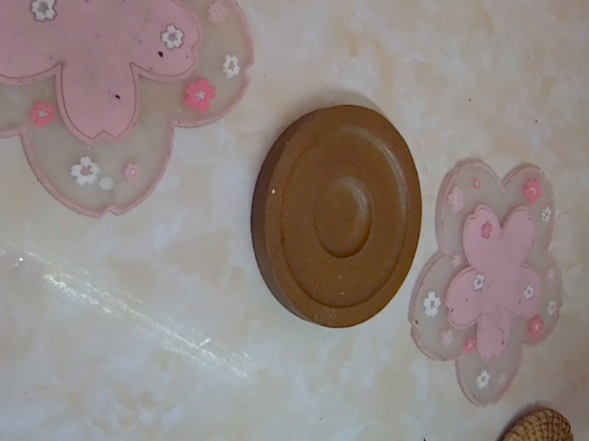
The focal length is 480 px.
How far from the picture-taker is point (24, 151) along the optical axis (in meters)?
0.169

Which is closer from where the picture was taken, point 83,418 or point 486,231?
point 83,418

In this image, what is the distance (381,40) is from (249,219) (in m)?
0.127

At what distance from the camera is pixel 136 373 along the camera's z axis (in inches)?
8.12

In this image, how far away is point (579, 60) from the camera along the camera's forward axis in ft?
1.380

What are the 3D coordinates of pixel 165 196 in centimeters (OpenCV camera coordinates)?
(-5.9, -1.0, 21.1)

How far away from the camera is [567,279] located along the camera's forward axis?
429mm

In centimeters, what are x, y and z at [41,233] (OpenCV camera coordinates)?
(-10.3, 0.5, 17.6)

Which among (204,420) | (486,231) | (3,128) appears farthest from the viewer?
(486,231)

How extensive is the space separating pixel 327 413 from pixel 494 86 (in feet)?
0.741

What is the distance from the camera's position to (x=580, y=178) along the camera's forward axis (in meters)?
0.431

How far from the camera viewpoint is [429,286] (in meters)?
0.328

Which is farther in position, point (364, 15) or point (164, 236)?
point (364, 15)

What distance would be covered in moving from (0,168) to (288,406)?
18.6cm

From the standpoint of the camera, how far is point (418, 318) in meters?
0.322

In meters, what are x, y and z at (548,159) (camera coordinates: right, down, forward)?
(0.171, -0.041, 0.405)

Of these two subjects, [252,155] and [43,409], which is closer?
[43,409]

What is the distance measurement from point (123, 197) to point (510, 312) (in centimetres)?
29.0

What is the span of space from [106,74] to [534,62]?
0.309 m

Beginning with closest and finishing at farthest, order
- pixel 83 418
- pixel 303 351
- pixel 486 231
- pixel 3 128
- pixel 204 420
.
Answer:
pixel 3 128 < pixel 83 418 < pixel 204 420 < pixel 303 351 < pixel 486 231

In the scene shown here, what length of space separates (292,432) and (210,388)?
0.195 ft

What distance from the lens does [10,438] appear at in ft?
0.562

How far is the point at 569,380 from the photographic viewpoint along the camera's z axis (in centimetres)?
43.9
